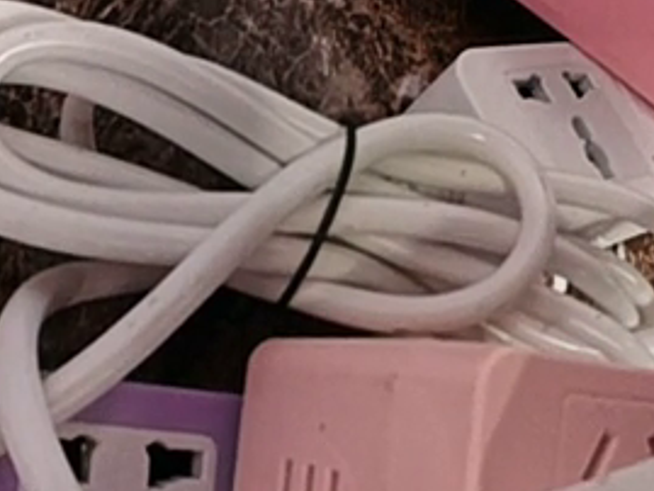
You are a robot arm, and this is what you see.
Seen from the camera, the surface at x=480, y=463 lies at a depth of 3.6 in.
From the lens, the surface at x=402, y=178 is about 6.2 in away.
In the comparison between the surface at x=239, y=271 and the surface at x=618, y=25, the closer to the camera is the surface at x=239, y=271.
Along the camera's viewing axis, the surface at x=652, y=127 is 8.1 in out.
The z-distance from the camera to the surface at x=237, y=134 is 5.7 in.
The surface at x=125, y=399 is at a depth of 5.2 in.
